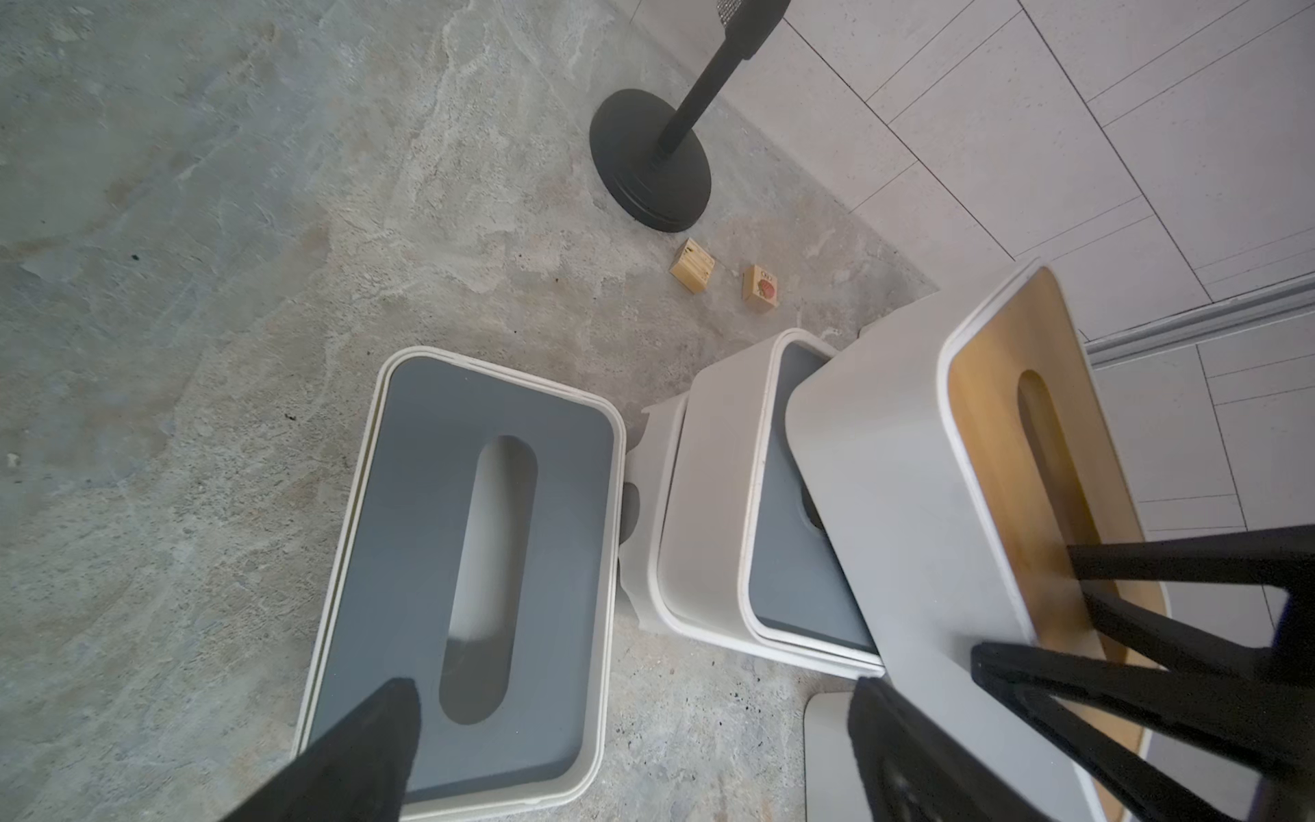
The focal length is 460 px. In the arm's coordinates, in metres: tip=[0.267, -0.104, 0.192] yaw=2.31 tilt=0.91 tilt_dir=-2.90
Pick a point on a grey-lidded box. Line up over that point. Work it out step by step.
Grey-lidded box: pixel (426, 498)
Going straight down, the gripper lands at: (459, 625)
Offset right in the picture ~ -0.030 m
Offset up in the picture ~ 0.053 m
Picture right, in the arm's axes = (cos(yaw), sin(yaw)) = (cos(2.31), sin(2.31)) = (-0.674, 0.739)
Picture up, in the arm's axes = (-sin(yaw), cos(yaw)) = (-0.739, -0.674)
Move = offset right * picture right + offset up * picture up = -0.030 * (-0.674, 0.739) + 0.053 * (-0.739, -0.674) = (-0.019, -0.058) m
Target = tip + move = (0.267, -0.104) + (-0.019, -0.058) = (0.248, -0.162) m
Length of the move = sqrt((-0.019)**2 + (-0.058)**2) = 0.061 m
Lined up before moving (within 0.02 m)? 0.061 >= 0.02, so no
